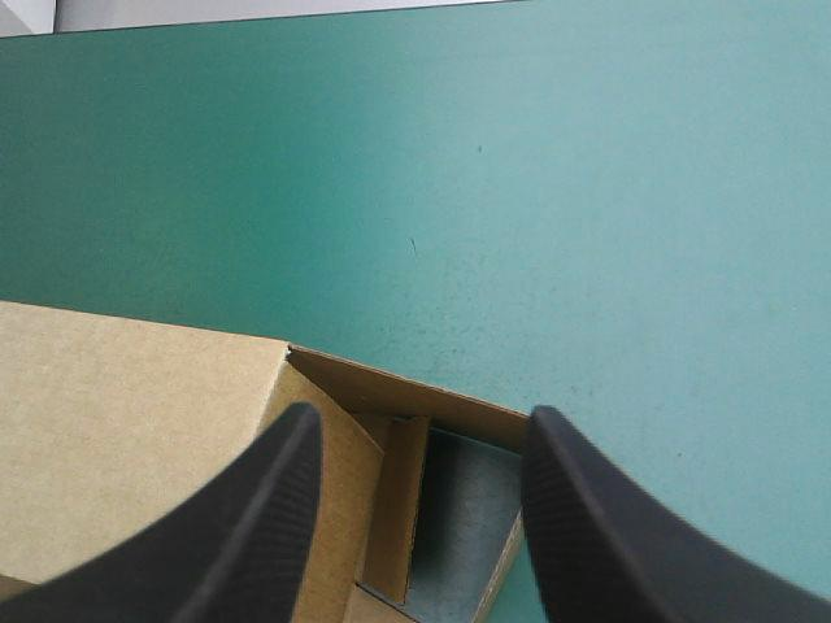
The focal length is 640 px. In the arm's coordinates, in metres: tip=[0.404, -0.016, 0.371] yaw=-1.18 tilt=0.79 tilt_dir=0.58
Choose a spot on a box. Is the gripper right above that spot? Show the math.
Box: pixel (125, 412)
Where the gripper would land: (499, 526)
Error right in the image ~ -0.124 m
Error up in the image ~ 0.028 m
Image right, in the arm's axes = (cos(yaw), sin(yaw)) = (cos(-1.18), sin(-1.18)) = (0.381, -0.925)
Image up, in the arm's axes = (-sin(yaw), cos(yaw)) = (0.925, 0.381)
Move = error right * image right + error up * image up = -0.124 * (0.381, -0.925) + 0.028 * (0.925, 0.381) = (-0.021, 0.125) m
Target = tip + move = (0.404, -0.016) + (-0.021, 0.125) = (0.383, 0.109) m
Length of the move = sqrt((-0.021)**2 + 0.125**2) = 0.127 m
Lined up (within 0.02 m)? 0.127 >= 0.02, so no
